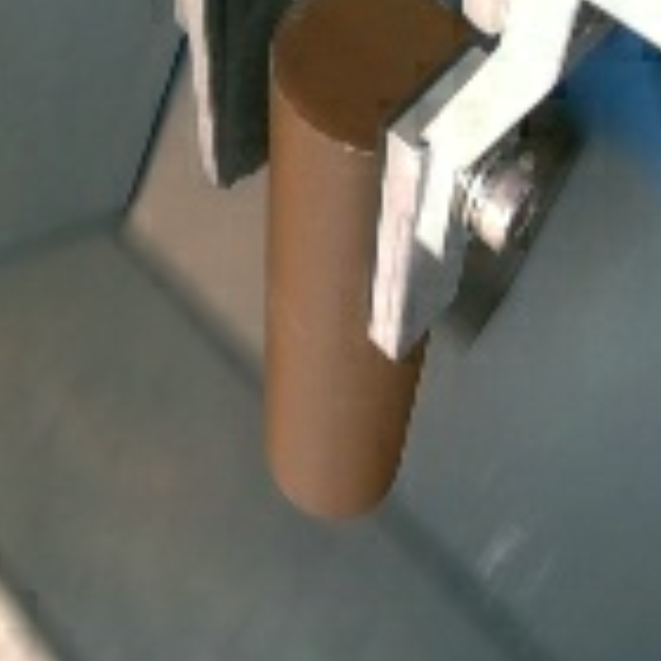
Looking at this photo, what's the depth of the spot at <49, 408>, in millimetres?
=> From the lens, the spot at <49, 408> is about 539 mm away.
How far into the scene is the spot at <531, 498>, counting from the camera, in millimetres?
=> The camera is separated from the spot at <531, 498> by 484 mm.
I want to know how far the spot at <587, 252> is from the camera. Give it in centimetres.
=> The spot at <587, 252> appears at a camera distance of 45.1 cm.
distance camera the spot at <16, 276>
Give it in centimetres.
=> Relative to the camera, the spot at <16, 276> sits at a depth of 57.8 cm.
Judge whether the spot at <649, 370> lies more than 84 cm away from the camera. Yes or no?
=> no
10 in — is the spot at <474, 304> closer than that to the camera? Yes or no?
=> no
